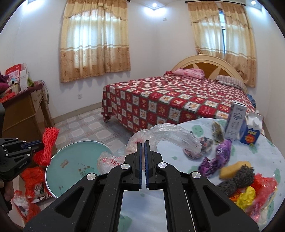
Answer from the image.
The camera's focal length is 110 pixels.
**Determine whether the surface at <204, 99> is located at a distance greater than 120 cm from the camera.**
no

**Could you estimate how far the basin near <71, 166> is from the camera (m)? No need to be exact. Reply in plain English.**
The range from the camera to the basin near <71, 166> is 0.31 m.

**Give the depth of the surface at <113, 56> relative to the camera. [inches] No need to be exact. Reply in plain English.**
The estimated depth of the surface at <113, 56> from the camera is 79 in.

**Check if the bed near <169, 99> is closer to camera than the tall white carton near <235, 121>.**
no

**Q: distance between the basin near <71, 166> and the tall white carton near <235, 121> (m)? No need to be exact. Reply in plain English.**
A string stretched from the basin near <71, 166> to the tall white carton near <235, 121> would measure 0.59 m.

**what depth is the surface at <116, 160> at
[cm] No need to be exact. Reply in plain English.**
From the lens, the surface at <116, 160> is about 13 cm away.

